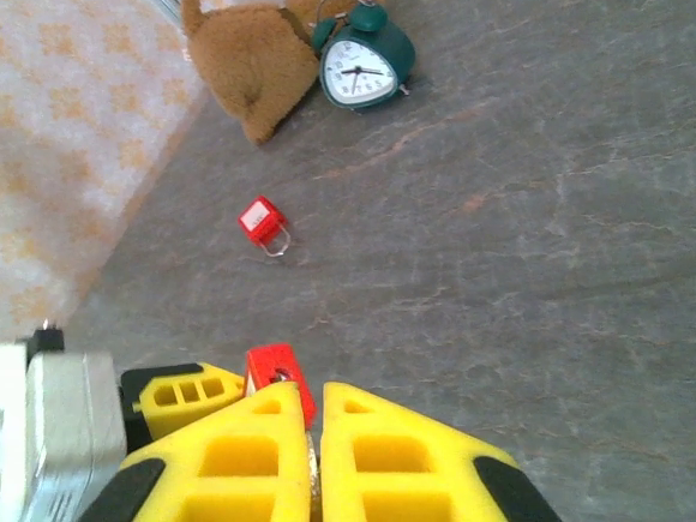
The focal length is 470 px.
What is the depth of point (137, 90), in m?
0.790
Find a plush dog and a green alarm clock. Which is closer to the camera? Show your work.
Plush dog: pixel (252, 53), depth ≈ 52.4 cm
Green alarm clock: pixel (369, 57), depth ≈ 44.8 cm
Comparison: 44.8 < 52.4
Answer: green alarm clock
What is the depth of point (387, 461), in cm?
7.3
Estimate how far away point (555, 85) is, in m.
0.366
